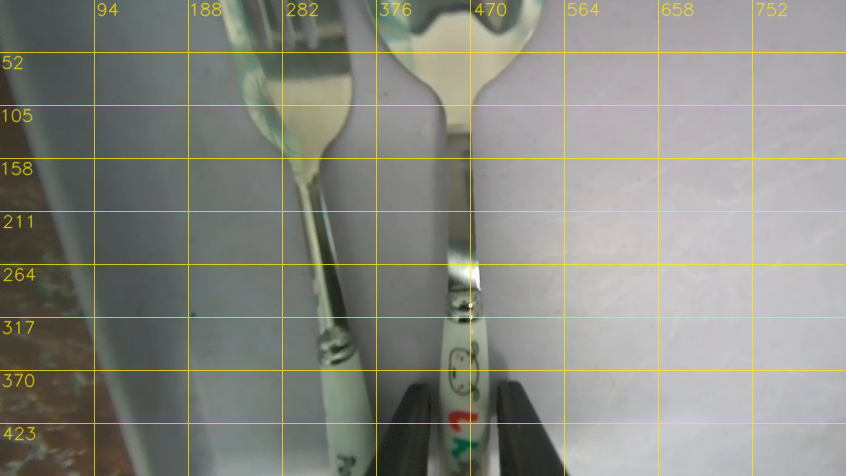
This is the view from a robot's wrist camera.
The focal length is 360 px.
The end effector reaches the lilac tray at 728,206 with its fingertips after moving 6.7 centimetres to the right, 4.4 centimetres up and 1.7 centimetres forward.
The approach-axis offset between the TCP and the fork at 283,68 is 1.6 centimetres.
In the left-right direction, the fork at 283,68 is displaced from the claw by 3.8 centimetres to the left.
